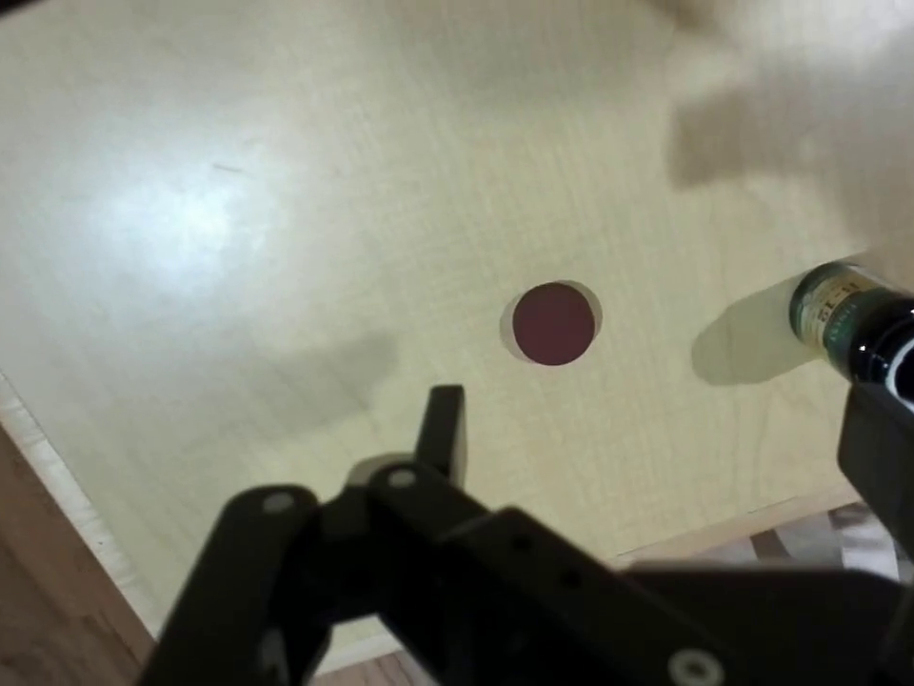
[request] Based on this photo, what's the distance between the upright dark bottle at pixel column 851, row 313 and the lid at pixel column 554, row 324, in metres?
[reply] ~0.134 m
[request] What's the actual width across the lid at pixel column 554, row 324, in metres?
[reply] ~0.043 m
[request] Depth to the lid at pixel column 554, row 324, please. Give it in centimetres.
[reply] ~34.6 cm
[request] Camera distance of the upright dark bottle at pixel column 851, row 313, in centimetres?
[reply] ~30.1 cm
